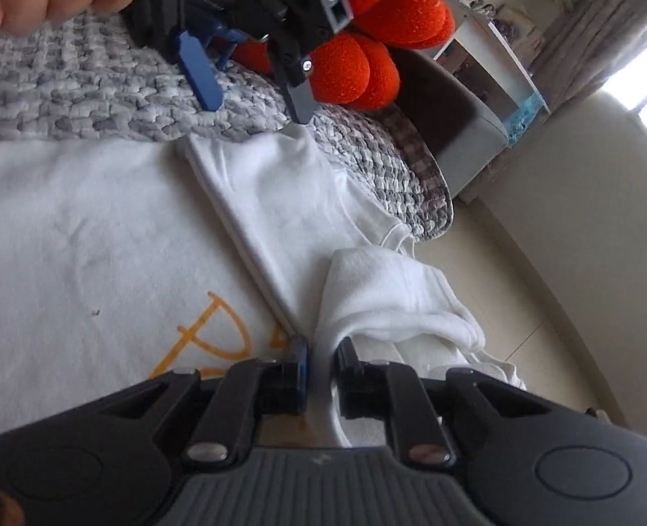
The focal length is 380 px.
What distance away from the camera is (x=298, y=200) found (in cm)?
23.9

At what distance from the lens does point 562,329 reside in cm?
169.7

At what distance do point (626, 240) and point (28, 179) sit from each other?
6.984 feet

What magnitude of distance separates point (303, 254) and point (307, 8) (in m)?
0.130

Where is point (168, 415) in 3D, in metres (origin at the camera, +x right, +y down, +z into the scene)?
(-0.031, 0.030, 0.066)

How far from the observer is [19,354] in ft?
0.320

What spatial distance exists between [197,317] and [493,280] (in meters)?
1.639

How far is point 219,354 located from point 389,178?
42.7cm

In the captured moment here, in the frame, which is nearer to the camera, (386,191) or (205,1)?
(205,1)

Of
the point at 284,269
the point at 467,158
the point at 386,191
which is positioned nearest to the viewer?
the point at 284,269

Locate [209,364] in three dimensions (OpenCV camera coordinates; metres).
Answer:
(-0.046, 0.042, 0.145)

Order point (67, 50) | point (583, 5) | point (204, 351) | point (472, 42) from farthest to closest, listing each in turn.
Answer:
point (583, 5) > point (472, 42) > point (67, 50) > point (204, 351)

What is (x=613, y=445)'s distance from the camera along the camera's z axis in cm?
4.7

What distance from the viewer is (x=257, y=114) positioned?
314 millimetres

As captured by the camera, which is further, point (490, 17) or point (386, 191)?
point (490, 17)

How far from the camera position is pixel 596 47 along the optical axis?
1282 mm

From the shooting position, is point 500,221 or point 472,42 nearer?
point 472,42

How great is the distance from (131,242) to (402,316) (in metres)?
0.138

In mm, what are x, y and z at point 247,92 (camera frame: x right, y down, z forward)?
(-74, -166, 338)

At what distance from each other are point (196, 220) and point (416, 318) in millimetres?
129

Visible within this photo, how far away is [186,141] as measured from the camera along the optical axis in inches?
7.99

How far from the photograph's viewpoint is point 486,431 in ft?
0.198

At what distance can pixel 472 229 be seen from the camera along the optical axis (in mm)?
1839
